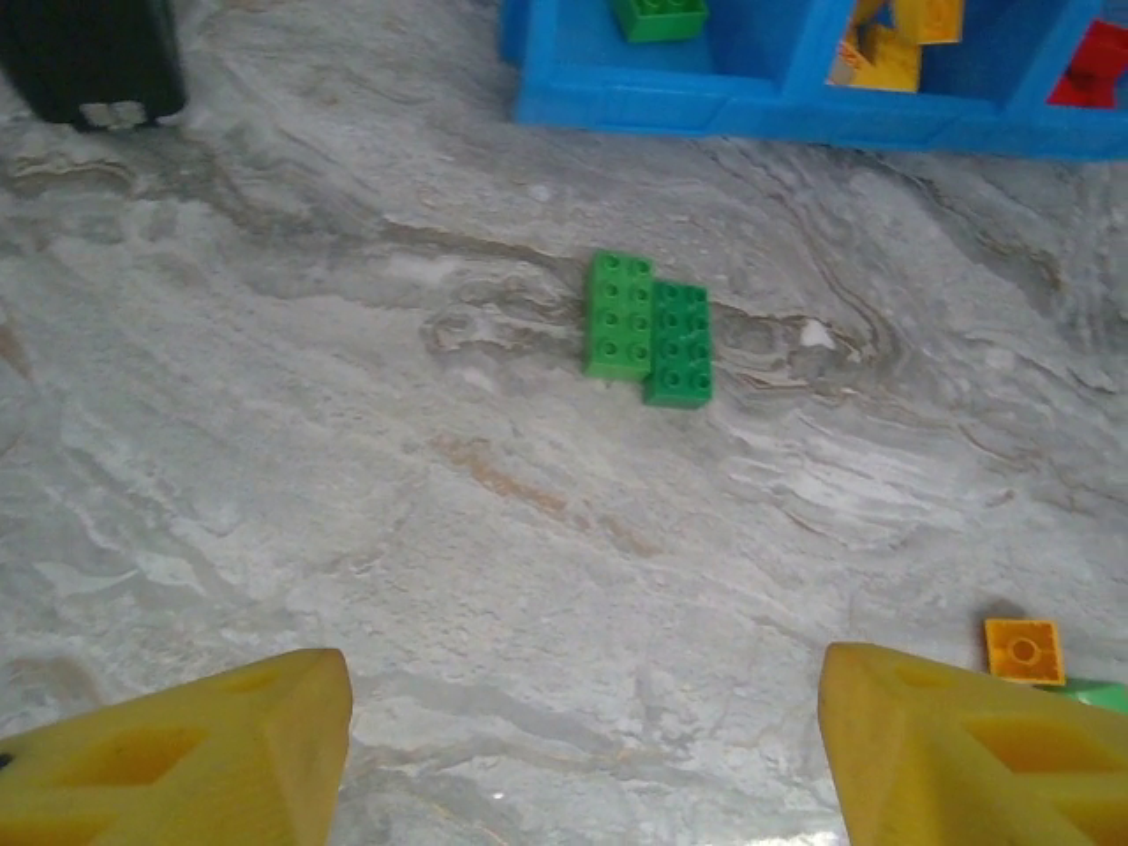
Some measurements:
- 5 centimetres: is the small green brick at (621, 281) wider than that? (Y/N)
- N
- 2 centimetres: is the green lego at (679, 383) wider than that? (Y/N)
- Y
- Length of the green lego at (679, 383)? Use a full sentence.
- The object referred to as the green lego at (679, 383) is roughly 6.6 centimetres long.
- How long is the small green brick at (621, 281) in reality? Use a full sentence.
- Lengthwise, the small green brick at (621, 281) comes in at around 6.6 centimetres.
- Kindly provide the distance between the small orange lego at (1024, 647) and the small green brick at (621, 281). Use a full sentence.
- A straight line from the small orange lego at (1024, 647) to the small green brick at (621, 281) would be 29.4 centimetres long.
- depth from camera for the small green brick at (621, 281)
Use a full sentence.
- The depth of the small green brick at (621, 281) is 36.0 centimetres.
